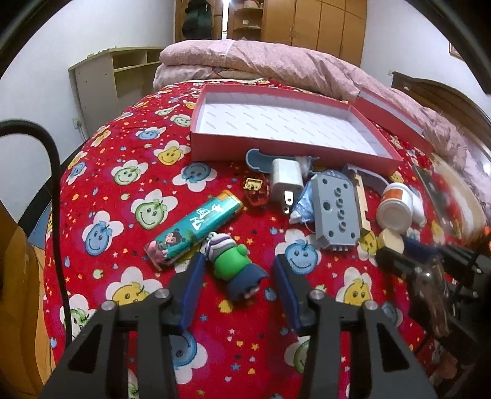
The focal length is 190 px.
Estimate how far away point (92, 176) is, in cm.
15.9
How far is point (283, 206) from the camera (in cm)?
15.3
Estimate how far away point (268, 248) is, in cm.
13.3
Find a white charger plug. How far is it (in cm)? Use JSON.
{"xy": [285, 183], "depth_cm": 14.2}
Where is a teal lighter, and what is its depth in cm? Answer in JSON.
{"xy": [169, 245], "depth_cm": 12.0}
